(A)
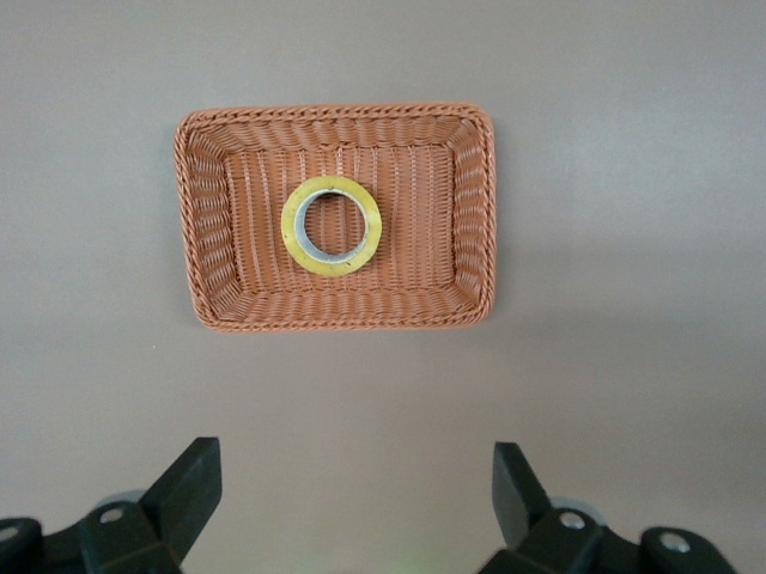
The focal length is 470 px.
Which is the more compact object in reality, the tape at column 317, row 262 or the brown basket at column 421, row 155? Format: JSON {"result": "tape"}
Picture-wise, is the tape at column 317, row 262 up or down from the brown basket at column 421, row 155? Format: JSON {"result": "down"}
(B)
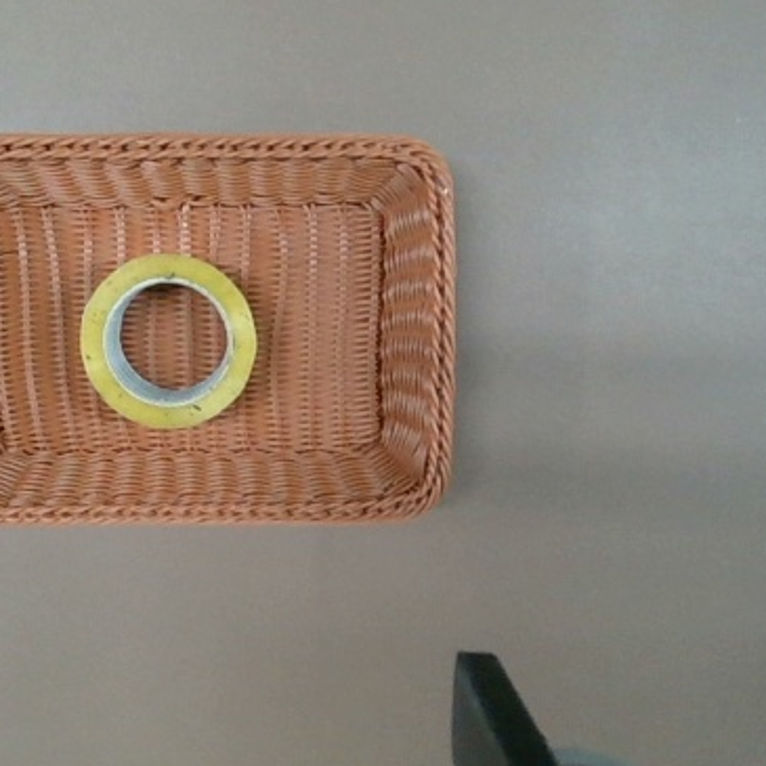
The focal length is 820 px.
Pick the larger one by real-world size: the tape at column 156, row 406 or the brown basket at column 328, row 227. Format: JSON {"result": "brown basket"}
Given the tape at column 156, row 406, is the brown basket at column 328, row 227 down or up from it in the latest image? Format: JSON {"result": "up"}
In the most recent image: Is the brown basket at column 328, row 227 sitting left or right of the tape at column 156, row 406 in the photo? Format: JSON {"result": "right"}
